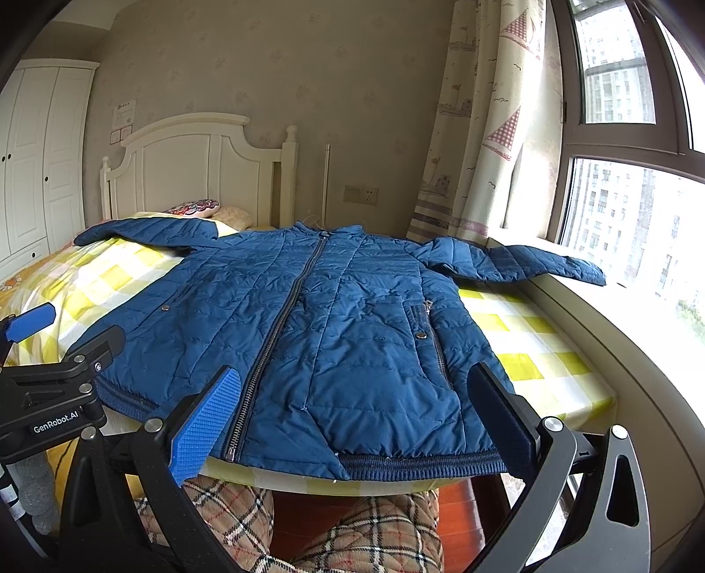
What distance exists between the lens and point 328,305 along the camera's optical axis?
347 mm

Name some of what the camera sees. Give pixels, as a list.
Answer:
- window (625, 229)

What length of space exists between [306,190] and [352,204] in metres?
0.251

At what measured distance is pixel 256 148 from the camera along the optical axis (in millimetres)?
1197

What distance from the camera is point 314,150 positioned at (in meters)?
1.238

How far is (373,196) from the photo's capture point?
1.347 m

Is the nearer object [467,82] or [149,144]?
[467,82]

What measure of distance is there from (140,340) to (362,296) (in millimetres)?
301

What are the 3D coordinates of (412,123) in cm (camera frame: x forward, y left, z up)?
(116.2, -29.3, 84.5)

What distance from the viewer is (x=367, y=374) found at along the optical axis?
9.15 inches

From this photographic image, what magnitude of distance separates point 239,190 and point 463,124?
1144 mm

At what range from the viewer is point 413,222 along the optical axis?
113.4 cm

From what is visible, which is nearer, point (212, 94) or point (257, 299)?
point (257, 299)

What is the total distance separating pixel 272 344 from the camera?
10.57 inches

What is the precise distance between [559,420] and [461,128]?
1156 mm

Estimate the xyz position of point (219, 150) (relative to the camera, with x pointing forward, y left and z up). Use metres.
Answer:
(1.190, 0.730, 0.758)

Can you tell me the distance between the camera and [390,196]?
4.409 ft

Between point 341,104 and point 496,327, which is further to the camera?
point 341,104
